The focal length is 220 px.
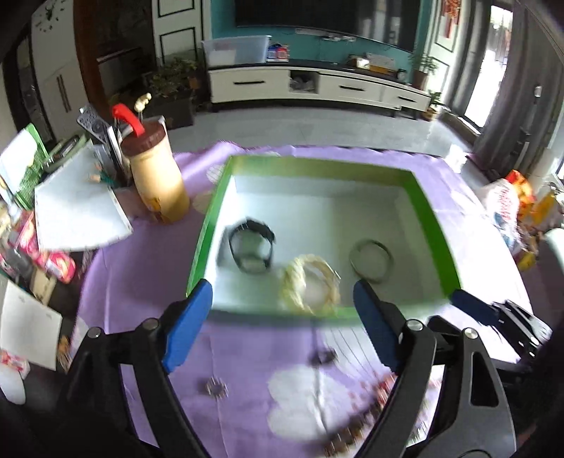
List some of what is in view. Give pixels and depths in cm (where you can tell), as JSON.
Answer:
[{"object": "cream twisted bracelet", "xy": [308, 283]}, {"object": "green-rimmed box", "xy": [427, 209], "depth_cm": 24.7}, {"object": "black watch", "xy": [252, 246], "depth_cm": 27.8}, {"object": "brown lid", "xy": [144, 140], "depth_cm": 20.2}, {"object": "small ring", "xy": [216, 388]}, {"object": "thin dark bangle", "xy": [371, 260]}]

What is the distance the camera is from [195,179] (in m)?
0.36

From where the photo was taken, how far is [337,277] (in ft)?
0.83

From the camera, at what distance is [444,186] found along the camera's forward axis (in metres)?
0.39

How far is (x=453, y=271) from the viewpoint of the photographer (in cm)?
18.5

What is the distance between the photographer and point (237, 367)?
7.26 inches

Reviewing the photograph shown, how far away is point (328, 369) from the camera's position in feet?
0.61

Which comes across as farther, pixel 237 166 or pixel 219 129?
pixel 219 129

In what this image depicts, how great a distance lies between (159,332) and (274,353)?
166 mm

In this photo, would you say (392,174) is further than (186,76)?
No

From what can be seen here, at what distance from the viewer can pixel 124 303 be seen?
210mm

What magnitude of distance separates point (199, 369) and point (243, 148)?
389mm

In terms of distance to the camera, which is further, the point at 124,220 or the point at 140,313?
the point at 124,220

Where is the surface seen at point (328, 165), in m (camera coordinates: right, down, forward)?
(0.064, -0.081, 0.290)

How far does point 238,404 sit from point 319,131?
1521mm

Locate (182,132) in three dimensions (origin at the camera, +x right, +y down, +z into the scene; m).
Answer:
(-0.731, -0.669, 1.372)

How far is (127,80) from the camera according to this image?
198.7cm

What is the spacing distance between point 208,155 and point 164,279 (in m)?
0.25
